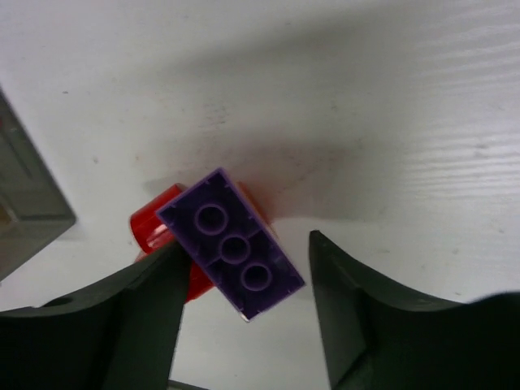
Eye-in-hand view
Estimate the physical length of the purple brick seen at column 212, row 219 from the picture.
=> ~6 cm
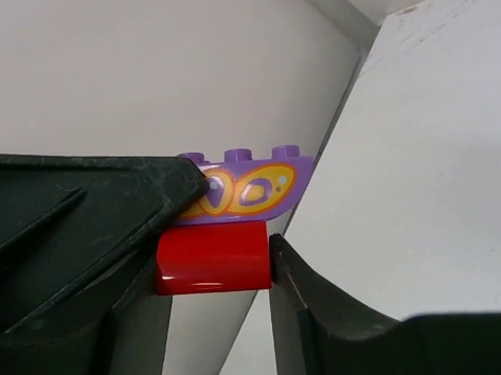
Estimate the physical length of the red block seen at column 218, row 257 from the picture.
=> ~3 cm
